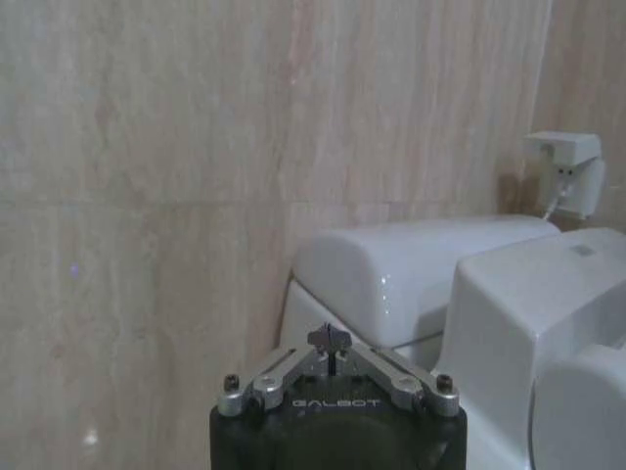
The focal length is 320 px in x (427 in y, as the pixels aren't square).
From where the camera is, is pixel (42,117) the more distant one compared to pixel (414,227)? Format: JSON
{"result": false}

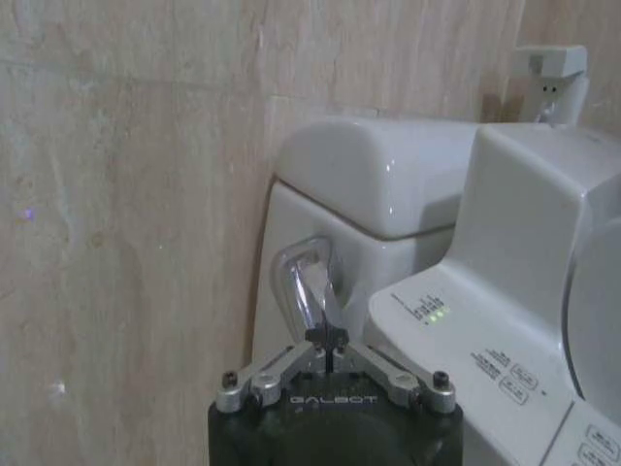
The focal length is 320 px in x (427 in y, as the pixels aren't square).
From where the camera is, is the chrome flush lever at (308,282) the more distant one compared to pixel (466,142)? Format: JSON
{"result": false}

